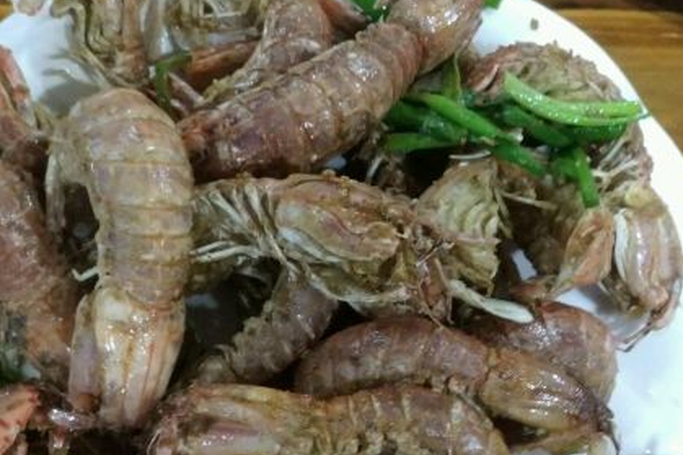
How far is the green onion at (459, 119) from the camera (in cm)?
29.8
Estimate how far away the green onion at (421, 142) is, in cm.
30.1
